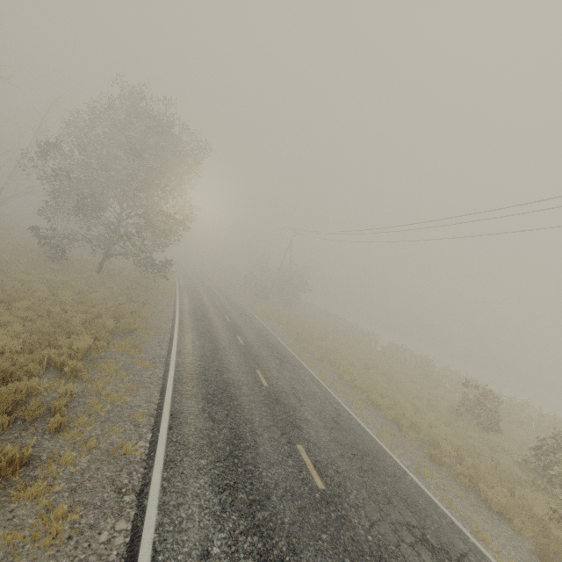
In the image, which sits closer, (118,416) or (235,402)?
(118,416)

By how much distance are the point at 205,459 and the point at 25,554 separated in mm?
3059

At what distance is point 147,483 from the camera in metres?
5.35

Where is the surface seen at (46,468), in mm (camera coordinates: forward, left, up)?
(5125, 4284, -3419)

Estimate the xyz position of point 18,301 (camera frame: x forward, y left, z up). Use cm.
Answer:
(1197, 1120, -88)

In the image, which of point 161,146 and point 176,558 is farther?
point 161,146

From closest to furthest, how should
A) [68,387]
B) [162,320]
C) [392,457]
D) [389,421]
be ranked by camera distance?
[68,387], [392,457], [389,421], [162,320]

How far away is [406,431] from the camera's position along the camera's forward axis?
11.4m

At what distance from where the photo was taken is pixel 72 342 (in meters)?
9.60

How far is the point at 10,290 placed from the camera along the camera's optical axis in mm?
12508

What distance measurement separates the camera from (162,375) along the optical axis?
9.87 meters

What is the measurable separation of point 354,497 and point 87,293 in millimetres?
15892

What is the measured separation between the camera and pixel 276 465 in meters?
6.75

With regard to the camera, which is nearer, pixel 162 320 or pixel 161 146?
pixel 162 320

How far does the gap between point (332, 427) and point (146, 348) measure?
317 inches

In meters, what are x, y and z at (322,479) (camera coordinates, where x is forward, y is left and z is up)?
(6.80, -1.01, -4.79)

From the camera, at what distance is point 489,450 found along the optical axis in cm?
1232

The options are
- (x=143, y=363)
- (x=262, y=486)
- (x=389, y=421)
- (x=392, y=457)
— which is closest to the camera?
(x=262, y=486)
